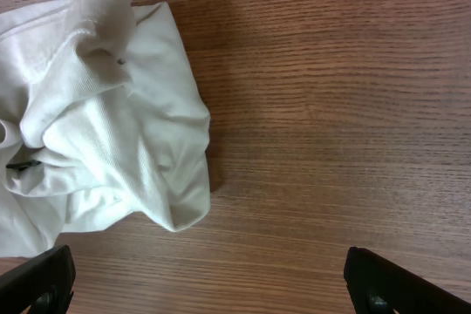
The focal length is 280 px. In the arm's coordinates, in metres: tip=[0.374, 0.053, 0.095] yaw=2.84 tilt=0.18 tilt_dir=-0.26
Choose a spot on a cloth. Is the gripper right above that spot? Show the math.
Cloth: pixel (70, 95)
Where the gripper would land: (245, 142)
Offset right in the image: about -0.081 m
Offset up in the image: about 0.040 m
Image right, in the arm's axes = (cos(yaw), sin(yaw)) = (cos(2.84), sin(2.84)) = (-0.955, 0.297)
Image up, in the arm's axes = (-sin(yaw), cos(yaw)) = (-0.297, -0.955)
Move = offset right * image right + offset up * image up = -0.081 * (-0.955, 0.297) + 0.040 * (-0.297, -0.955) = (0.065, -0.062) m
New position = tip + move = (0.374, 0.053) + (0.065, -0.062) = (0.439, -0.009) m
Distance to move = sqrt(0.065^2 + (-0.062)^2) = 0.090 m
Lined up (within 0.02 m)? 0.090 >= 0.02, so no
